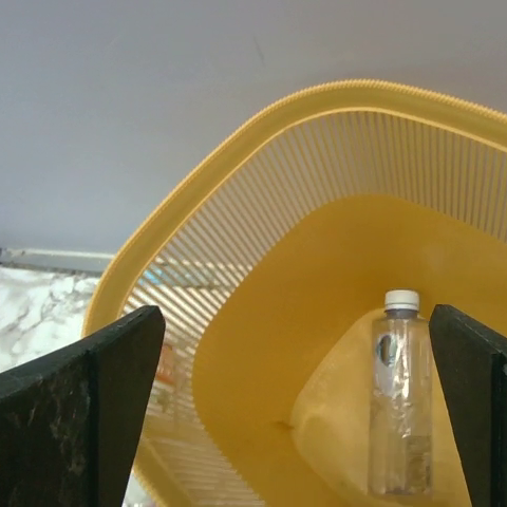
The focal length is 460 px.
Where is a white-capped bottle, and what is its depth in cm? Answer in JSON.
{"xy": [399, 456], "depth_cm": 35.5}
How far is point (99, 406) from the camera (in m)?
0.10
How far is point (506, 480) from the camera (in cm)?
9.2
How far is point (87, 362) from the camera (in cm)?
10.0
